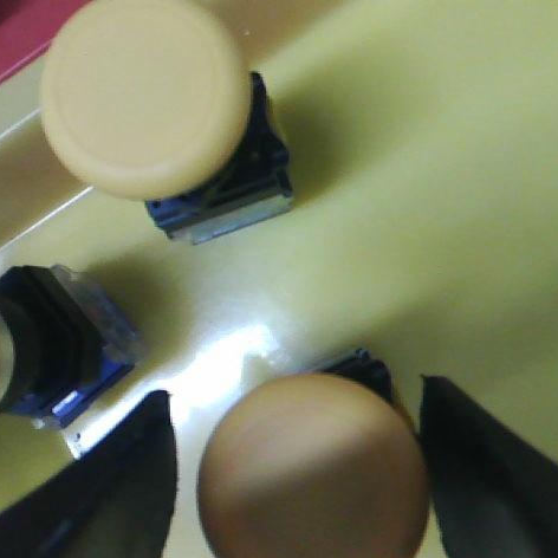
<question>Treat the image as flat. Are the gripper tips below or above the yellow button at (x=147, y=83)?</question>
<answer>below</answer>
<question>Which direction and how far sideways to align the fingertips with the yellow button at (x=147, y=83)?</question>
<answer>1.1 in to the left</answer>
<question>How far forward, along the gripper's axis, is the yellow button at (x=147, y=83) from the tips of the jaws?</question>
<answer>about 0.5 in</answer>
